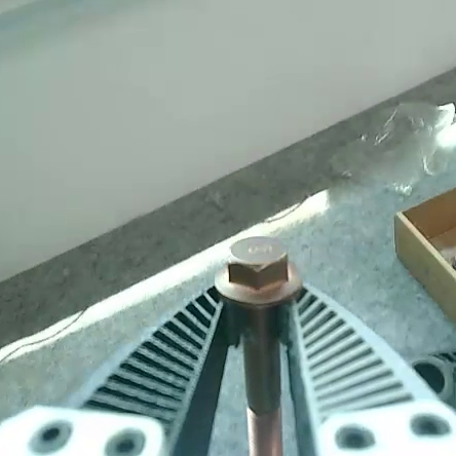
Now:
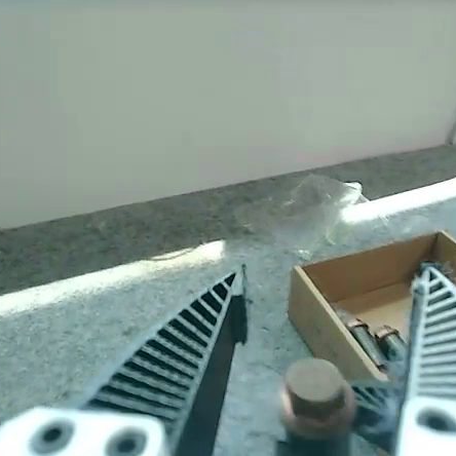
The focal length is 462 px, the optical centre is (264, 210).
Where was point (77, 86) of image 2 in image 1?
[169, 83]
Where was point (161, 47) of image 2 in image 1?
[232, 25]
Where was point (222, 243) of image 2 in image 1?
[325, 193]
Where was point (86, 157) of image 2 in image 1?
[191, 141]
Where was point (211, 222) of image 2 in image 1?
[311, 174]
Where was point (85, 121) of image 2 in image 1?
[183, 111]
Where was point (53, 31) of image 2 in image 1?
[138, 42]
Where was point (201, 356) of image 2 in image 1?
on the gripper
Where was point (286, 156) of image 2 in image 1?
[371, 90]
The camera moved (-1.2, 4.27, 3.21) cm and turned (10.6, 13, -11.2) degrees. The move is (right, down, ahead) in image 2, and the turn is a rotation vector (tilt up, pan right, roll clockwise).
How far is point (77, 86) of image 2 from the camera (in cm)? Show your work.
Match in image 1: (169, 83)
Lens distortion: small
With the camera's turn undone = (169, 83) rotated by (-10.6, -13, 11.2) degrees = (79, 139)
Disparity in y = 139 - 86 = 53 px
Pixels from centre = 139 - 210 = -71 px
Depth = (focal length * move down - pixels from centre * move ahead) / disparity = (462 * 4.27 - (-71) * 3.21) / 53 = (1972.74 - (-227.91)) / 53 = 2200.65 / 53 = 41.5 cm
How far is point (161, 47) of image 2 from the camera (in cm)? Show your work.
Match in image 1: (232, 25)
Lens distortion: small
With the camera's turn undone = (232, 25) rotated by (-10.6, -13, 11.2) degrees = (157, 101)
Disparity in y = 101 - 47 = 54 px
Pixels from centre = 101 - 210 = -109 px
Depth = (focal length * move down - pixels from centre * move ahead) / disparity = (462 * 4.27 - (-109) * 3.21) / 54 = (1972.74 - (-349.89)) / 54 = 2322.63 / 54 = 43.0 cm
